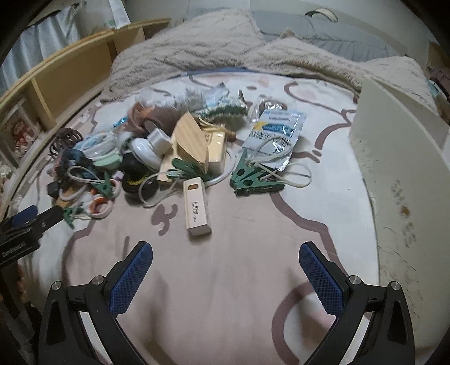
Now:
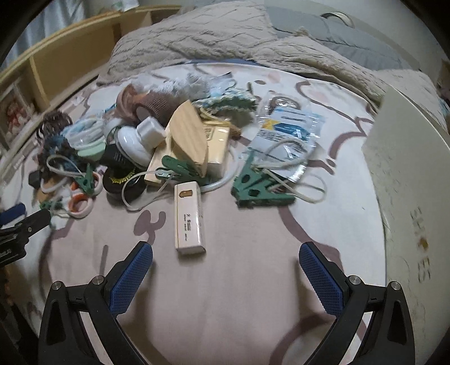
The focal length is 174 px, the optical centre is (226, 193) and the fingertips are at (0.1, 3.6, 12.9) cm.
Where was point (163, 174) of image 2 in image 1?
[173, 174]
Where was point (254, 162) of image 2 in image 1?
[247, 158]
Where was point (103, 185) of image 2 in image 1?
[122, 187]
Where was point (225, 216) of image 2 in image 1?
[225, 203]
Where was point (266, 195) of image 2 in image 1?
[258, 184]
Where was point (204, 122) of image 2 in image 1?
[203, 129]
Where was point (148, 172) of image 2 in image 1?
[160, 174]
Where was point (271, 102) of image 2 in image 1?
[260, 106]
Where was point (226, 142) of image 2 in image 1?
[223, 144]
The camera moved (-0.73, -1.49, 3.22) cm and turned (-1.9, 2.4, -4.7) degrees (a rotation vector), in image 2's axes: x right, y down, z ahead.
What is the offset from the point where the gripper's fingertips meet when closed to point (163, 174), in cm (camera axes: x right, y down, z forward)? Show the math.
In image 1: (173, 174)
Lens distortion: small
Without the rotation = (173, 174) rotated by (1.9, -2.4, 4.7) degrees = (167, 163)
Shift in y = 163 - 174 = -11 px
Pixels from centre = 163 - 193 = -30 px
Depth = (focal length * move down - pixels from centre * move ahead) / shift = (174 * (-1.49) - (-30) * 3.22) / (-11) = (-259.26 - (-96.6)) / (-11) = -162.66 / (-11) = 14.8 cm
Right of the camera: about -5.6 cm
Down from the camera: about -1.6 cm
From the fingertips = (right, down, depth) - fingertips = (-5.6, -1.6, 14.8) - (0.1, 3.6, 12.9) = (-5.7, -5.2, 1.9) cm
Would the fingertips close on that exact spot? no
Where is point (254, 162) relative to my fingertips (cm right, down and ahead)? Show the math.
In image 1: (247, 158)
Lens distortion: small
Without the rotation = (247, 158) rotated by (1.9, -2.4, 4.7) degrees = (243, 154)
Shift in x = 243 - 254 = -11 px
Pixels from centre = 243 - 226 = 17 px
Depth = (focal length * move right - pixels from centre * move ahead) / shift = (174 * (-0.73) - 17 * 3.22) / (-11) = (-127.02 - 54.74) / (-11) = -181.76 / (-11) = 16.5 cm
Right of the camera = (x - centre x) * depth / focal length = (254 - 226) * 16.5 / 174 = 2.7 cm
Down from the camera = (y - centre y) * depth / focal length = (162 - 193) * 16.5 / 174 = -2.9 cm
From the fingertips = (right, down, depth) - fingertips = (2.7, -2.9, 16.5) - (0.1, 3.6, 12.9) = (2.6, -6.5, 3.6) cm
Would the fingertips close on that exact spot? no
